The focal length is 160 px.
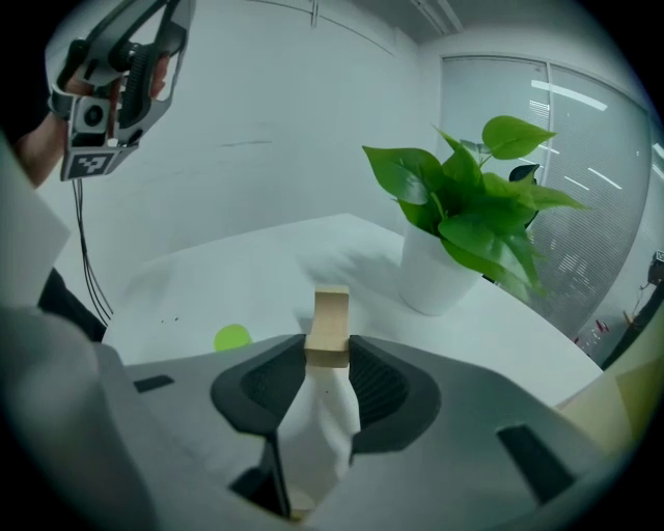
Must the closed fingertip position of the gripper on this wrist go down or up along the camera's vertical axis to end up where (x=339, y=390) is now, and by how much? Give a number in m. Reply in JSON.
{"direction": "down", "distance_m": 0.051}

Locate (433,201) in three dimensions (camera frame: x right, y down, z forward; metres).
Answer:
(0.091, -0.051, 0.119)

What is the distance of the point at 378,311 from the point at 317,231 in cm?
24.8

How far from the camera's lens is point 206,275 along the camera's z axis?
0.701 feet

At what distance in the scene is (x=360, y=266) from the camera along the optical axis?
254 mm

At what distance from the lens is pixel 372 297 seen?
195 millimetres

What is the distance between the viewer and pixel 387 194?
1.537 metres

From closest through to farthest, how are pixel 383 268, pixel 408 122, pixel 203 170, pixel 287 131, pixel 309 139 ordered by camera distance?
pixel 383 268 < pixel 203 170 < pixel 287 131 < pixel 309 139 < pixel 408 122

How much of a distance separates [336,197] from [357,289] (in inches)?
45.50

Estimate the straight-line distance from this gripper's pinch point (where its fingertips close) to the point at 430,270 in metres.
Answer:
0.116

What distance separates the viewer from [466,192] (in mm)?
103

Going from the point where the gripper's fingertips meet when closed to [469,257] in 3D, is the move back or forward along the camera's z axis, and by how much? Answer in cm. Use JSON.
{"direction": "back", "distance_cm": 1.9}

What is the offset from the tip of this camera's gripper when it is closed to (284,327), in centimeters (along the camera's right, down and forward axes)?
(-4.1, 1.8, 4.5)

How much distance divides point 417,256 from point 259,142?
105.3cm

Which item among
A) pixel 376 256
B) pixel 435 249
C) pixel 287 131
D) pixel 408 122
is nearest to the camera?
pixel 435 249

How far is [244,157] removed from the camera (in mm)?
747

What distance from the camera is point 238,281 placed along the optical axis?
0.207 meters

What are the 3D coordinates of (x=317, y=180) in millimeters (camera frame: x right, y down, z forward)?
(-91, -578, 1073)

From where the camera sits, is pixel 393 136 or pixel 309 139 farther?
pixel 393 136

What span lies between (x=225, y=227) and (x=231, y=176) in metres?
0.315

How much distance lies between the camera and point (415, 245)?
0.468ft

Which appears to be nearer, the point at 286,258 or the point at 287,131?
the point at 286,258

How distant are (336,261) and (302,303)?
0.104m

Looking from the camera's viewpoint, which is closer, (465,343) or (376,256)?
(465,343)

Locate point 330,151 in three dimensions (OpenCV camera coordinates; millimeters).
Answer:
(1, -789, 1010)

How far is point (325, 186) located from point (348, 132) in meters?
0.469

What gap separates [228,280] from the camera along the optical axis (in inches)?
8.17
